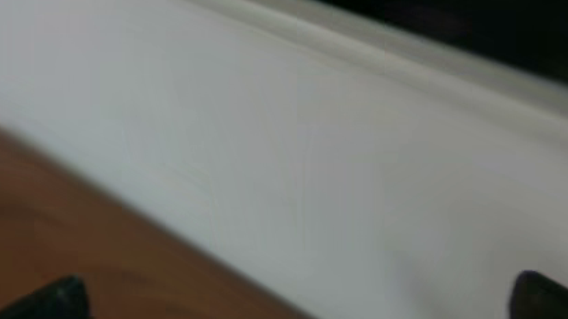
Say whether the point at [273, 177] sits closer to the lens than the point at [303, 67] does. Write 1 for yes and 0 for no.
0
Say whether the point at [190, 13] sits closer to the lens than the point at [132, 91] does. Write 1 for yes and 0 for no.
1
Say whether the point at [225, 88] sits closer to the lens than the point at [78, 54] does. Write 1 for yes and 0 for no.
1
How far does the camera sit from the point at [366, 310]? Tell me briefly.
The point at [366, 310] sits about 55.4cm away.
